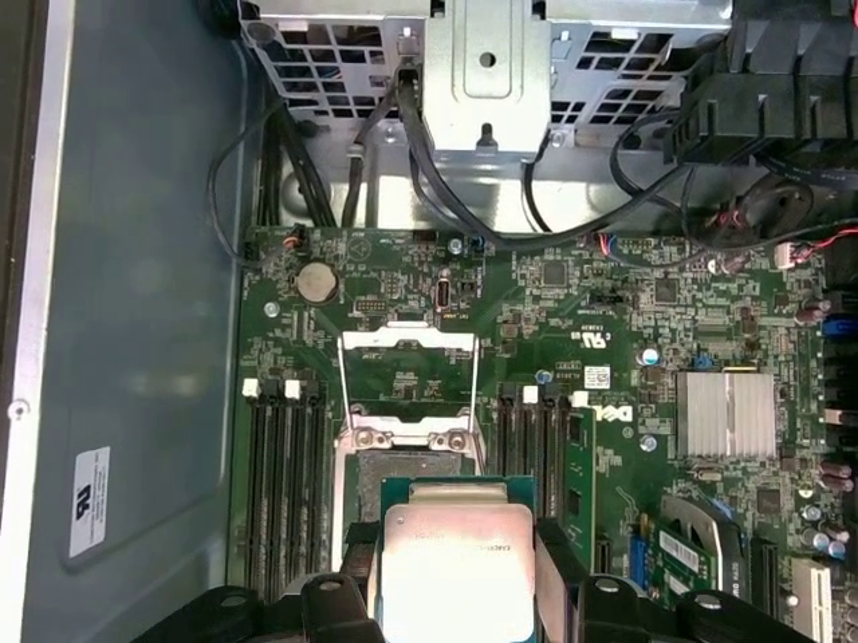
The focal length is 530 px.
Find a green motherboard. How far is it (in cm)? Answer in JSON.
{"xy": [573, 369], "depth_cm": 27.2}
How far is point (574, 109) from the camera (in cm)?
27.3
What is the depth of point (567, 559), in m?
0.128
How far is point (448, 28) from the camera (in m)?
0.202
